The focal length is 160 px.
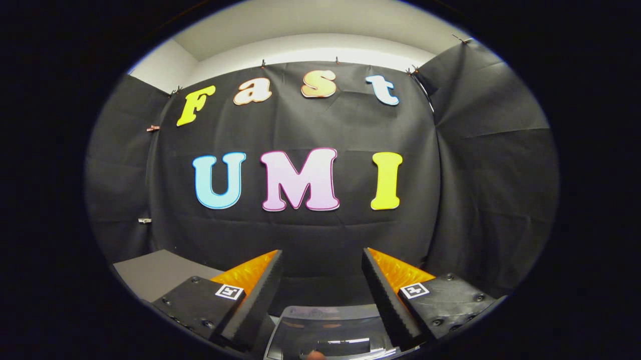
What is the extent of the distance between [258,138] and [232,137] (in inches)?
5.99

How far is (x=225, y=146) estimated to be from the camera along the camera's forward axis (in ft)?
2.322

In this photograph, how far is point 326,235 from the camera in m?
0.713

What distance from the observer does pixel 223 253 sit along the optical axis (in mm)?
686

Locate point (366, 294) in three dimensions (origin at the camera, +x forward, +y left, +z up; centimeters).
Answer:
(69.8, -24.1, -68.3)

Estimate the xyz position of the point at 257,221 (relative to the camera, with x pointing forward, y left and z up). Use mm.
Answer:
(706, 308, -186)

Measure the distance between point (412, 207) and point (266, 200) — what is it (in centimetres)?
70.8

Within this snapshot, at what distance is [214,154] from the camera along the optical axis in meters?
0.701

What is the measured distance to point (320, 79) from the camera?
29.03 inches

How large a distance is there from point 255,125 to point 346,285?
1047mm

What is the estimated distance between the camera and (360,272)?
0.707 m

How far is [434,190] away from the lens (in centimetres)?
72.7

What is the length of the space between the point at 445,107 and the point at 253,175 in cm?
113.5

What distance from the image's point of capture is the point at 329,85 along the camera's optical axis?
73.9 cm

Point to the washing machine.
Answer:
(328,332)

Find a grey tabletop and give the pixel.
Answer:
(155,272)
